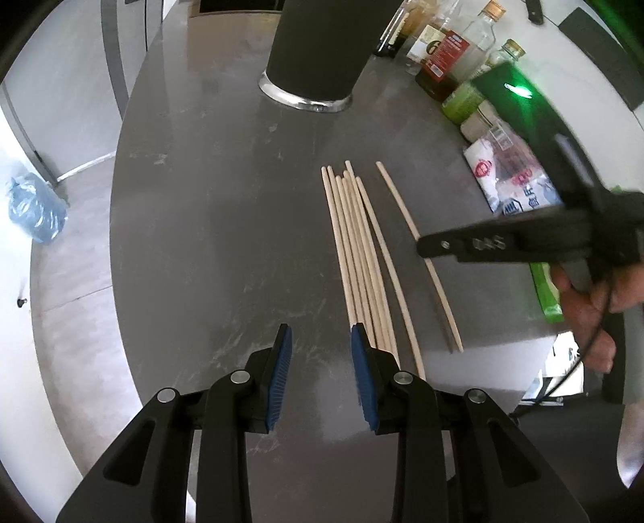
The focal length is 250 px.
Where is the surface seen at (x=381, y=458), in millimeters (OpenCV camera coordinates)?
(45, 147, 149)

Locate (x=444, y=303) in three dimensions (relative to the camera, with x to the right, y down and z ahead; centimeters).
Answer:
(10.9, 3.0, 20.5)

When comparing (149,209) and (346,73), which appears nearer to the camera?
(149,209)

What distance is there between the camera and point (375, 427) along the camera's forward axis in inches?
2.60

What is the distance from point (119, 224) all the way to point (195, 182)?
0.232ft

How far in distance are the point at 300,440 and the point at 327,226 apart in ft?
0.522

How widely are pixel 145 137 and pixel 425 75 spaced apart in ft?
1.522

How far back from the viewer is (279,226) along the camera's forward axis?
18.0 centimetres

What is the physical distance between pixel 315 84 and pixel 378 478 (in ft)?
1.203

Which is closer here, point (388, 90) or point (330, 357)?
point (330, 357)

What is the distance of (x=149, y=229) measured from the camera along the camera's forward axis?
0.148 meters

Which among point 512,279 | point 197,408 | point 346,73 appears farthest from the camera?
point 512,279

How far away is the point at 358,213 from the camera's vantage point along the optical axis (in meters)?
0.201

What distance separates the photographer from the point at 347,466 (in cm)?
14.0

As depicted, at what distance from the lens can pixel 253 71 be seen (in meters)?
0.232

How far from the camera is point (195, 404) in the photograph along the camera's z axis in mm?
69

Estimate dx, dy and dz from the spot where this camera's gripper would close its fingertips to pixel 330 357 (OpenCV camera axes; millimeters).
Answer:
(5, 25, 33)

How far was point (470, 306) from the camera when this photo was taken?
218mm

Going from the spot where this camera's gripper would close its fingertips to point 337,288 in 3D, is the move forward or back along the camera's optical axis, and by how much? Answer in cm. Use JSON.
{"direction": "forward", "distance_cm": 4.9}

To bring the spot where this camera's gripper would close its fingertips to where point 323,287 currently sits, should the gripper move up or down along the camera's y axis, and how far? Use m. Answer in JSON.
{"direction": "up", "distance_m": 0.022}

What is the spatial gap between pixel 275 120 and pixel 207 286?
0.174m

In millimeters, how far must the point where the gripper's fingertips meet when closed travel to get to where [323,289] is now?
50

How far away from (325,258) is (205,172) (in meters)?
0.120

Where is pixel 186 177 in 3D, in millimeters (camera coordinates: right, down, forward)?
(-110, -74, 168)

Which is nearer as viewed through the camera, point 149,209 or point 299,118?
point 149,209

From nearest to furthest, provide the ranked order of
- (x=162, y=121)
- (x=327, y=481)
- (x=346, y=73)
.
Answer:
1. (x=327, y=481)
2. (x=162, y=121)
3. (x=346, y=73)

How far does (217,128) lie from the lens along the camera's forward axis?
0.190 metres
